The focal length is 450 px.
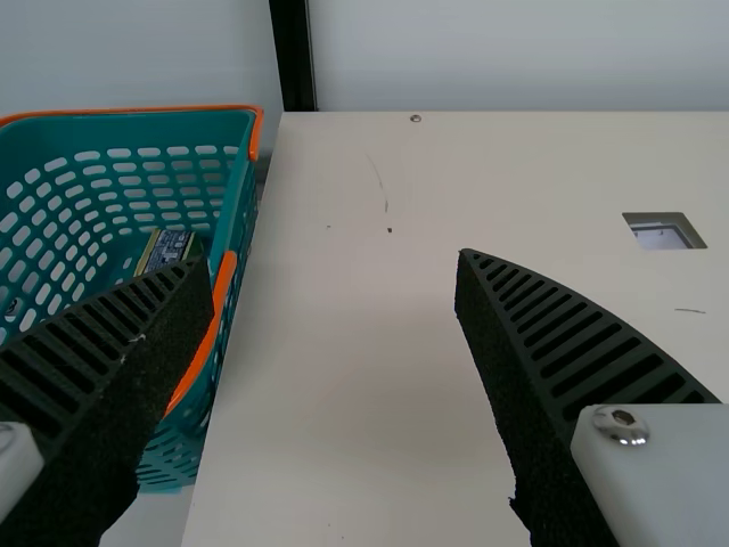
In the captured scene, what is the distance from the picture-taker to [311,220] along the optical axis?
43.4 cm

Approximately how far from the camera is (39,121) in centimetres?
43.0

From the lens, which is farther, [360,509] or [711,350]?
[711,350]

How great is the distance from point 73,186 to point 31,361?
1.539 feet

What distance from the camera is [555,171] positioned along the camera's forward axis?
48.5 centimetres

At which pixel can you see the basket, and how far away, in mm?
(148,128), 448 mm

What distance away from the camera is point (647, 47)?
54.9 centimetres

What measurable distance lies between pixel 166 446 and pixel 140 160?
31.3 centimetres

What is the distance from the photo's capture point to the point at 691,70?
1.858 ft

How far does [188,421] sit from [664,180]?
512 mm

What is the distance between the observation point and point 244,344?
34.0cm

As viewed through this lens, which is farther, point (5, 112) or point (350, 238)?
point (5, 112)

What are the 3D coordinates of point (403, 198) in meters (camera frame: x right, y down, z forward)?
(0.040, -0.069, 0.456)

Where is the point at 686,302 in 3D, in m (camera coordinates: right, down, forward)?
(0.269, 0.030, 0.368)

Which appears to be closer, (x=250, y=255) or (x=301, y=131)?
(x=250, y=255)

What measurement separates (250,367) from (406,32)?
17.09 inches

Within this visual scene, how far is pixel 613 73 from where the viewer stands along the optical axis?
1.880ft

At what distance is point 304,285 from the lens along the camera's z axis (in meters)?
0.380
